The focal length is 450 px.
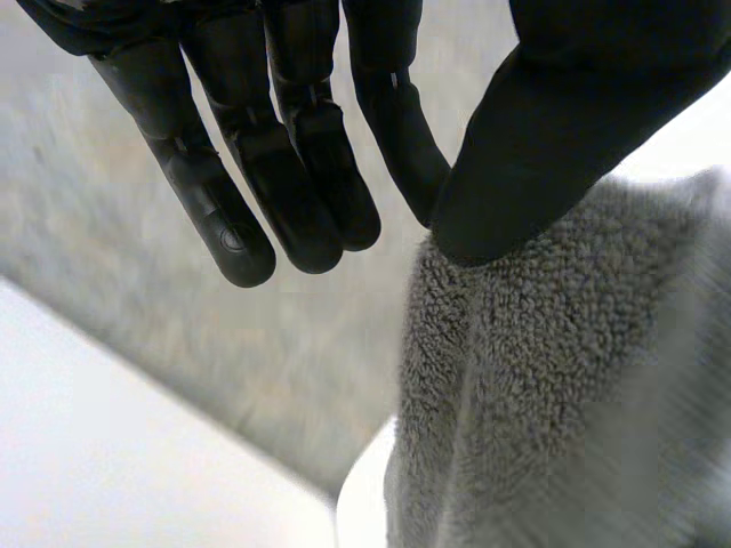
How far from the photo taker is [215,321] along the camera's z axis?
0.49 meters

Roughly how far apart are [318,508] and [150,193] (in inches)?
15.01

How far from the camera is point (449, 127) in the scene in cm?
50.0

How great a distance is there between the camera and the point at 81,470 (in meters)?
0.34

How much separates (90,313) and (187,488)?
0.22 meters

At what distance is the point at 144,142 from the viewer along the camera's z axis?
1.517 feet

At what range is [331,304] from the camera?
50.7 cm

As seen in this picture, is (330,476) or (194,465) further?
(330,476)

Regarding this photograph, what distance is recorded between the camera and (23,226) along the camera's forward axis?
0.46 metres

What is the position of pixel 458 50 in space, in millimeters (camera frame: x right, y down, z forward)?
(101, -251, 492)

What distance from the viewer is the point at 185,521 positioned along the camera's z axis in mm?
360

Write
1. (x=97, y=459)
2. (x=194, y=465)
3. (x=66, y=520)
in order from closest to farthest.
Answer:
1. (x=66, y=520)
2. (x=97, y=459)
3. (x=194, y=465)

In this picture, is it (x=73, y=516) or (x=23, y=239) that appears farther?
(x=23, y=239)

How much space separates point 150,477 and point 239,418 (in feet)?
0.46

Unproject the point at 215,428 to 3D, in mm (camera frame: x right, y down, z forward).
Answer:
(-167, 166, 492)

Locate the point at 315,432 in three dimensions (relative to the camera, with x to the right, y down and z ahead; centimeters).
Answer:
(-5.9, 18.0, 52.3)

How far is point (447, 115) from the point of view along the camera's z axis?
19.64 inches

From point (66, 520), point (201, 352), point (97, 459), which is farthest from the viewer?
point (201, 352)

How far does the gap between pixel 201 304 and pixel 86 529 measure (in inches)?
9.19

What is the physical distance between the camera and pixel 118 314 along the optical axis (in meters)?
0.48

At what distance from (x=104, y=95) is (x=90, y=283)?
0.20m

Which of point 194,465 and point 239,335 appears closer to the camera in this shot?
point 194,465

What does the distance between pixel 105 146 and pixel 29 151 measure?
0.240ft
